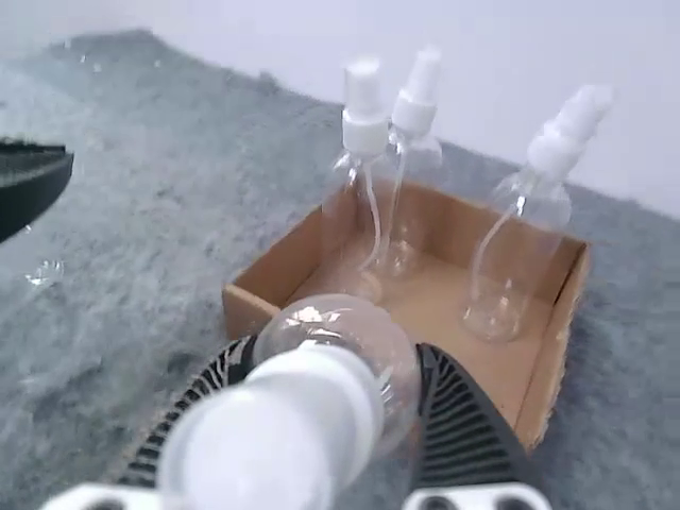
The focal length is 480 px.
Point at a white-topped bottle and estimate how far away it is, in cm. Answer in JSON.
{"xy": [417, 149], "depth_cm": 27.4}
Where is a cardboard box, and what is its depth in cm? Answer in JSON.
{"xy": [521, 372], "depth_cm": 27.7}
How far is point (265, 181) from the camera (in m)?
0.416
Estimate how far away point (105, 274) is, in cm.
31.6
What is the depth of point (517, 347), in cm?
29.1
